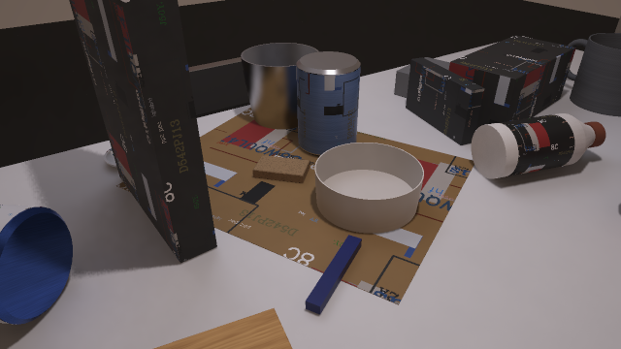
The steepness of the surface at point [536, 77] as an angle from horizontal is 90°.
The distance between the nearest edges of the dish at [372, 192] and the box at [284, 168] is 0.022 m.
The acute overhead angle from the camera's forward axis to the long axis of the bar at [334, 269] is 27°.
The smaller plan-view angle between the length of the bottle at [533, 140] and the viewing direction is 74°.
